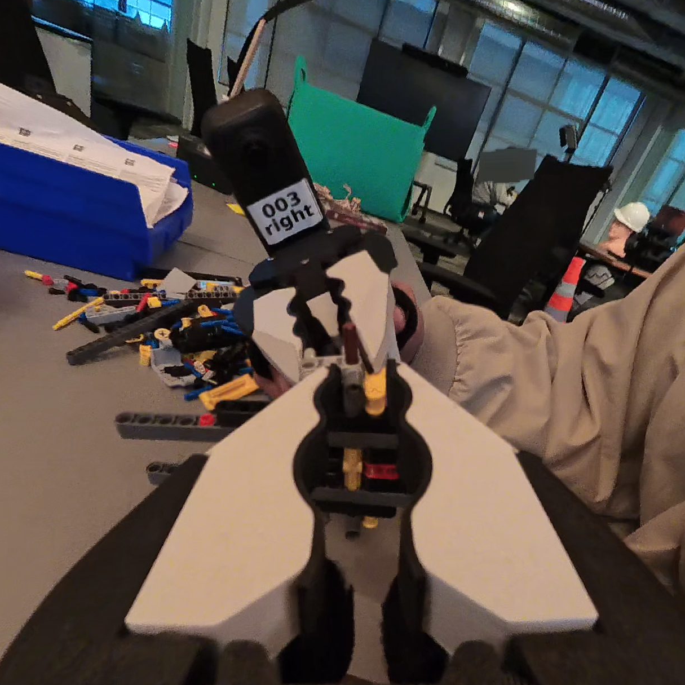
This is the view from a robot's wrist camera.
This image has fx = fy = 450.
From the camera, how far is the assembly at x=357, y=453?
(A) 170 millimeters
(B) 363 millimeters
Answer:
A
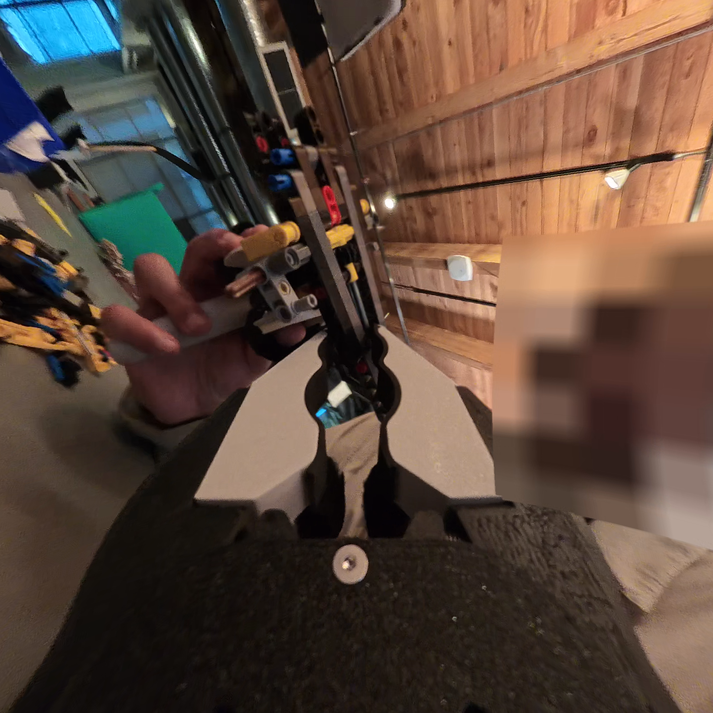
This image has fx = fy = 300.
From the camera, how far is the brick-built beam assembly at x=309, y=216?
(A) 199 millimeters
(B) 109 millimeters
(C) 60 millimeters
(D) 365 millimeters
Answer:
B
